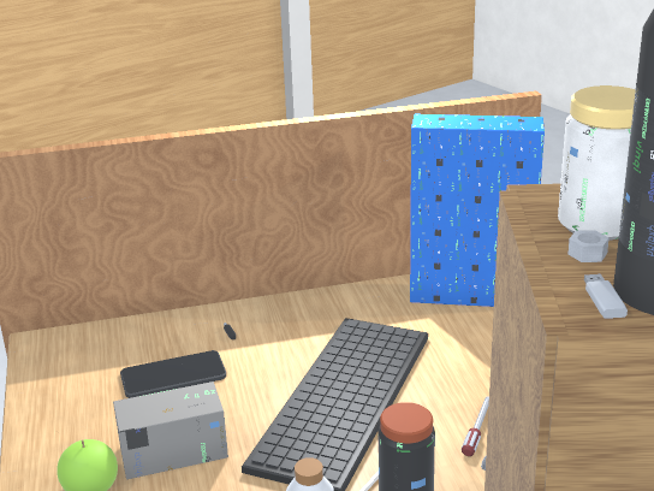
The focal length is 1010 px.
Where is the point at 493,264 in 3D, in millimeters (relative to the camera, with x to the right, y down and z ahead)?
(251, 28, 1520)

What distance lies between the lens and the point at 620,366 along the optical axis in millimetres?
672

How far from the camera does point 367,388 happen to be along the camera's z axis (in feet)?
4.432

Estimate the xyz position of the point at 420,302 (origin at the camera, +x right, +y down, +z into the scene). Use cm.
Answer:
(14.5, 8.9, 157.2)

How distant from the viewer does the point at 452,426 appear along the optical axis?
4.263 ft

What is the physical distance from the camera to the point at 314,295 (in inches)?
63.14

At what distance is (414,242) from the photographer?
1.524 meters

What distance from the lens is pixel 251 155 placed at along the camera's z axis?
1495 mm

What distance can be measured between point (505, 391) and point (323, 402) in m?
0.500

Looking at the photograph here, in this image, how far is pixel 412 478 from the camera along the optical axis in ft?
3.680

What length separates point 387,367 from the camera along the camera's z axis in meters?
1.396

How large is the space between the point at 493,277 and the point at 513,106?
0.268 meters

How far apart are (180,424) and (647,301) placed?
68.6cm

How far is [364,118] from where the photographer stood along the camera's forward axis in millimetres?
1510

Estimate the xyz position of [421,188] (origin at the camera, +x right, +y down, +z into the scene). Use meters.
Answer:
(0.139, -0.084, 1.480)

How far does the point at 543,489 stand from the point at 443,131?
2.573 feet

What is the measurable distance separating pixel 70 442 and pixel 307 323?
0.404 metres
